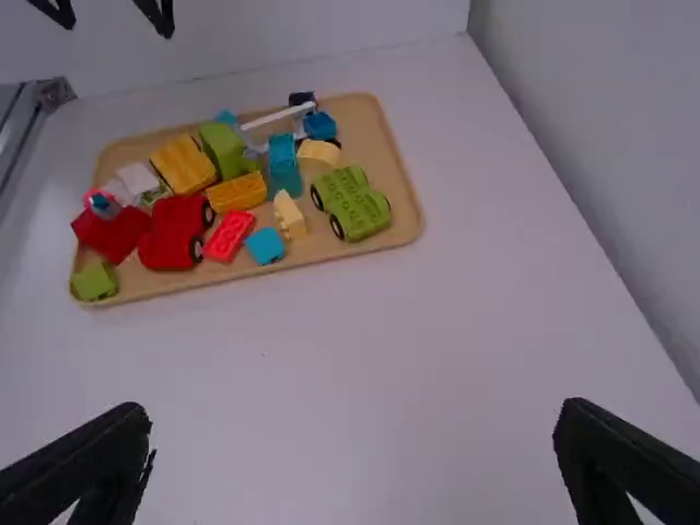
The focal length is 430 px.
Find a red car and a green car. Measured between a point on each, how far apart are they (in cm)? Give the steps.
Red car: at (171, 246), depth ≈ 44.0 cm
Green car: at (358, 210), depth ≈ 45.1 cm
Gap across the image ≈ 19.6 cm
Depth gap = 45.1 - 44.0 = 1.1 cm
Straight-line distance = √(gap across the image² + depth gap²) = √(19.6² + 1.1²) = 19.6 cm
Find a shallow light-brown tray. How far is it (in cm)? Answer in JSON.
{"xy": [365, 137], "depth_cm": 54.9}
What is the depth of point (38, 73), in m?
0.63
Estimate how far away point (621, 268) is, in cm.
43.2
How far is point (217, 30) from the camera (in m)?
0.62
